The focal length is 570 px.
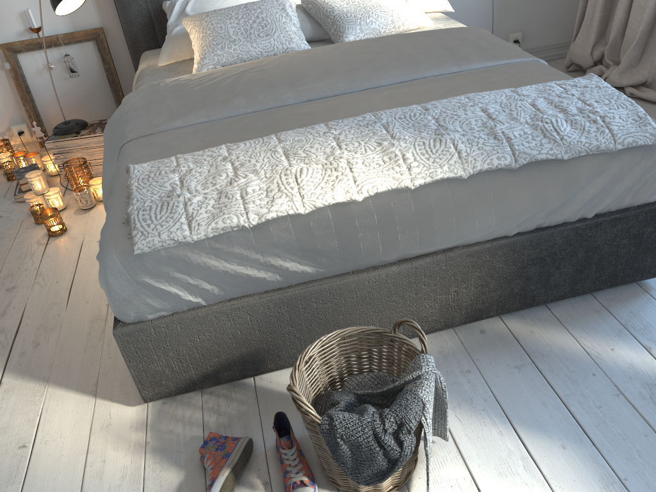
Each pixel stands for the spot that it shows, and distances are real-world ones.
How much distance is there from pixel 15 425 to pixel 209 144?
3.29 ft

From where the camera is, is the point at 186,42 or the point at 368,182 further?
the point at 186,42

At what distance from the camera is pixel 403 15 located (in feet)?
8.43

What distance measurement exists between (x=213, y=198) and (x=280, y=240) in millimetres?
198

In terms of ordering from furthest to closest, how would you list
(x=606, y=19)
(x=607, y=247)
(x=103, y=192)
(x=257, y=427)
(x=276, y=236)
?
1. (x=606, y=19)
2. (x=103, y=192)
3. (x=607, y=247)
4. (x=257, y=427)
5. (x=276, y=236)

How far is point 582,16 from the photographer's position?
3268 millimetres

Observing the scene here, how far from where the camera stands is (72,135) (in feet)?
9.48

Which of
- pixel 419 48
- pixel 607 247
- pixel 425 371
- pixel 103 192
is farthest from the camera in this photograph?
pixel 419 48

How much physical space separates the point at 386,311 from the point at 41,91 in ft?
8.38

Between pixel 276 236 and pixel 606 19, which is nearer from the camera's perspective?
pixel 276 236

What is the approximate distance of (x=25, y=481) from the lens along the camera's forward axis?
58.5 inches

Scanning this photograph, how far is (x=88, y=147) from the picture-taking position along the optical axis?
2900mm

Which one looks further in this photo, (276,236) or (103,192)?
(103,192)

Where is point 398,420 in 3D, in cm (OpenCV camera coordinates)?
(14, 33, 114)

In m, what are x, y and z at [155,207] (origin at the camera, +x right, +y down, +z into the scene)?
(-0.42, -0.12, 1.40)

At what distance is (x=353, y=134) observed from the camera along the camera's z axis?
156 cm

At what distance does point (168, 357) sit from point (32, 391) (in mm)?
545

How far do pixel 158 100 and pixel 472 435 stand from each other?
1.60 metres

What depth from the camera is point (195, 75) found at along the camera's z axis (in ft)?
7.55

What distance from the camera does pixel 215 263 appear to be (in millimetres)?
1406

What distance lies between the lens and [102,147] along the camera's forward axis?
114 inches

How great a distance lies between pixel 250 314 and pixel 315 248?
0.27 m

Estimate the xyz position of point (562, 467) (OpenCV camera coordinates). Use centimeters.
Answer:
(56, 50, 135)
